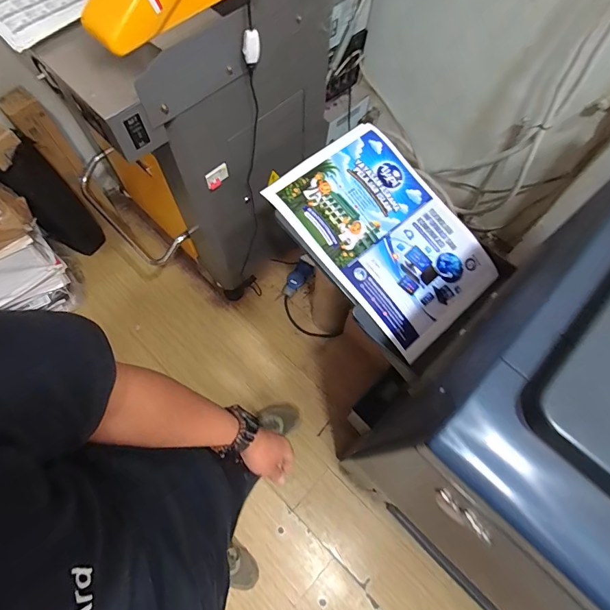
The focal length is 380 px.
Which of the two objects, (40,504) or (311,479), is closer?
(40,504)

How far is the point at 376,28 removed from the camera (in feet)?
4.883

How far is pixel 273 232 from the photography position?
1682mm

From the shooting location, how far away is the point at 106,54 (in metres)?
0.798

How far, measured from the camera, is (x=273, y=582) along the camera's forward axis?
46.48 inches

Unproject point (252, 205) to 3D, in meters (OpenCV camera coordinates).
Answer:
(-0.159, -0.299, 1.151)

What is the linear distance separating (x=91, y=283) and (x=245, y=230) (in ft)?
2.663

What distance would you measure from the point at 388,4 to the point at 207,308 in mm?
1327

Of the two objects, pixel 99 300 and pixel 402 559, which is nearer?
pixel 402 559

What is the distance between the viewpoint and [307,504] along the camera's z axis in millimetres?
1263

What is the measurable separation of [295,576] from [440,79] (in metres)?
1.772

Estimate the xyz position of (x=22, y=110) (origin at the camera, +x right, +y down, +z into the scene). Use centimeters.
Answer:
(-88.9, -61.3, 119.0)

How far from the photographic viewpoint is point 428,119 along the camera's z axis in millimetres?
1516

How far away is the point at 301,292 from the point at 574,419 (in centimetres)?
122.5

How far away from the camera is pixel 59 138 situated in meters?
1.300

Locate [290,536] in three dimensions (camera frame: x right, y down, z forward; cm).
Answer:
(-4.6, 75.0, 123.4)

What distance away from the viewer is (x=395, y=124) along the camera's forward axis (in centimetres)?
173.9

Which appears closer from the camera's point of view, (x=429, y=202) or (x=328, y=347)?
(x=429, y=202)

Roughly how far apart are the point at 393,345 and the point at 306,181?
0.400 m

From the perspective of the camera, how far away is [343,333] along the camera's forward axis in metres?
1.501

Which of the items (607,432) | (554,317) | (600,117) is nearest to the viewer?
(607,432)

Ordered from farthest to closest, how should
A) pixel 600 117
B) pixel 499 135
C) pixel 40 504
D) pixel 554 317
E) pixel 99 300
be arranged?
pixel 99 300
pixel 499 135
pixel 600 117
pixel 554 317
pixel 40 504

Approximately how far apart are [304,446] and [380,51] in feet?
5.068
